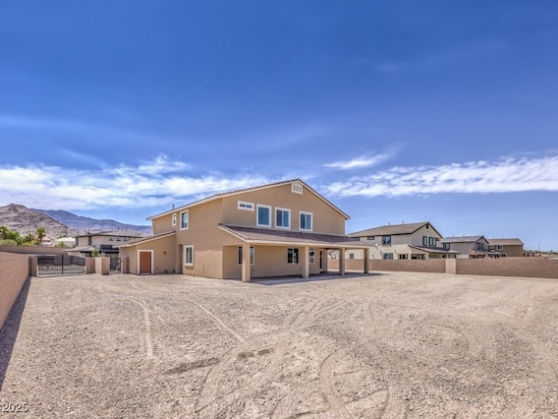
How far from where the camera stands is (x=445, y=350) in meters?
7.14

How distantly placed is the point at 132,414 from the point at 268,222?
20782 millimetres

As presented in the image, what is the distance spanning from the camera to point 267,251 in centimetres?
2399

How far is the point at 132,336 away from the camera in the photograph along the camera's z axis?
7873mm

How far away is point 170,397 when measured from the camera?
500 cm

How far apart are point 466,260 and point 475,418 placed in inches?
1158

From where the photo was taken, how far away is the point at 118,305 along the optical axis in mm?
11634

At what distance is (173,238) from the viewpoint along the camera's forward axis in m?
28.7

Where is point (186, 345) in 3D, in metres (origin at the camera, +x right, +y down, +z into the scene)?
(-1.92, 2.82, 7.28)

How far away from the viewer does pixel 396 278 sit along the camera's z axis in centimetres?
2488

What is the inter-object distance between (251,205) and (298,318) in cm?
1479

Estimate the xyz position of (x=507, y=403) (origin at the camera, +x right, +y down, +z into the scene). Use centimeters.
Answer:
(320, 272, 484)

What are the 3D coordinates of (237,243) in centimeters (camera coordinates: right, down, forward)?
(-245, 201, 2065)

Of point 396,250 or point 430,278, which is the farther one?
point 396,250

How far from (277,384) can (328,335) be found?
2838 mm

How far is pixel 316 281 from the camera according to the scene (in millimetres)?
21262

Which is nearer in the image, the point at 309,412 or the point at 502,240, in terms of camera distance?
the point at 309,412

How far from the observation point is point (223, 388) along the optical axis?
17.5ft

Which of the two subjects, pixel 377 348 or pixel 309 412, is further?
pixel 377 348

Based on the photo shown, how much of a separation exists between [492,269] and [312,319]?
25.5m

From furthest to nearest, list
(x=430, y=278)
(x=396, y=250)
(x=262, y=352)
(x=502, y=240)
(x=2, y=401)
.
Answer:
(x=502, y=240) > (x=396, y=250) > (x=430, y=278) > (x=262, y=352) > (x=2, y=401)

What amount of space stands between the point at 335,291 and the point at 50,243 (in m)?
76.6

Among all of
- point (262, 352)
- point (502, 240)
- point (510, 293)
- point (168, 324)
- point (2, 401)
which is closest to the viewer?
point (2, 401)
